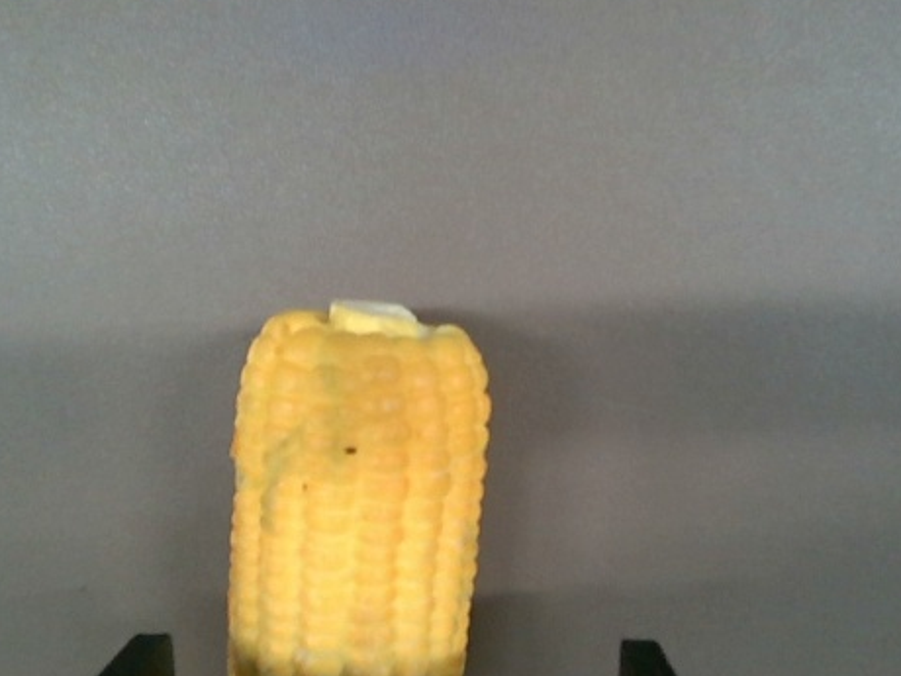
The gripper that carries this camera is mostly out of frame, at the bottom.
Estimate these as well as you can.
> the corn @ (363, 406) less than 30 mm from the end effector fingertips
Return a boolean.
false
